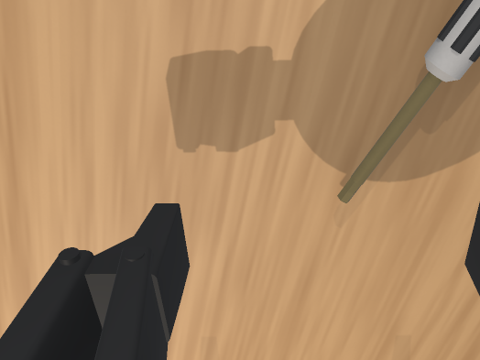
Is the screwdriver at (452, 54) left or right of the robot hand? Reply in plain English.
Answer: right
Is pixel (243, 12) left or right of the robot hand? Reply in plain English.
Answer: left
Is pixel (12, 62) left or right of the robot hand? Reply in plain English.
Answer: left
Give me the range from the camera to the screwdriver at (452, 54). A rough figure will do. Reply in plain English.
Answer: Estimated at 0.15m.
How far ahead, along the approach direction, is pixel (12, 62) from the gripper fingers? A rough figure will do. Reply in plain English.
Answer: It's 0.06m.
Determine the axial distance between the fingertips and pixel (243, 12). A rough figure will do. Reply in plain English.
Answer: 0.06m or so.
